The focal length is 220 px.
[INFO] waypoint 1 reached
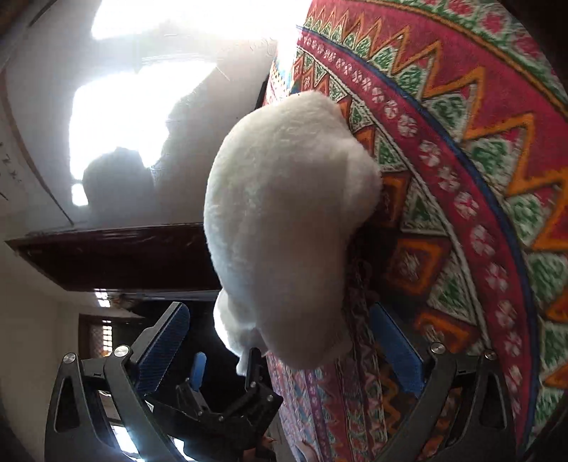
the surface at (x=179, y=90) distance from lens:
373 mm.
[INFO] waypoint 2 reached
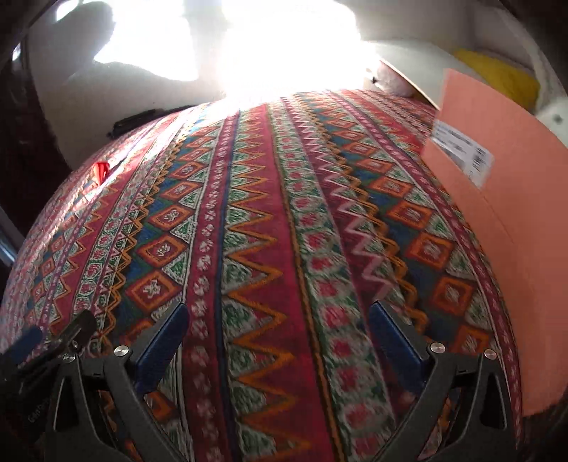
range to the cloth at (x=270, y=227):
169 mm.
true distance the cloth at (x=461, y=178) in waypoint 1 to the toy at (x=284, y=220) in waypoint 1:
84 mm.
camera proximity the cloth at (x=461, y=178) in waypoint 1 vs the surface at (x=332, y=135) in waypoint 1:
The cloth at (x=461, y=178) in waypoint 1.
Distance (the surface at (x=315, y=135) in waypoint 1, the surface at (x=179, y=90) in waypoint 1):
467 mm.
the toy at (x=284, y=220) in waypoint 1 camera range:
109 mm.
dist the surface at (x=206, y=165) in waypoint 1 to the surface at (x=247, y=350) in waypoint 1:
543 mm.
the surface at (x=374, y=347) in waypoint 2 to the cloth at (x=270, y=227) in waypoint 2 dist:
113 mm.
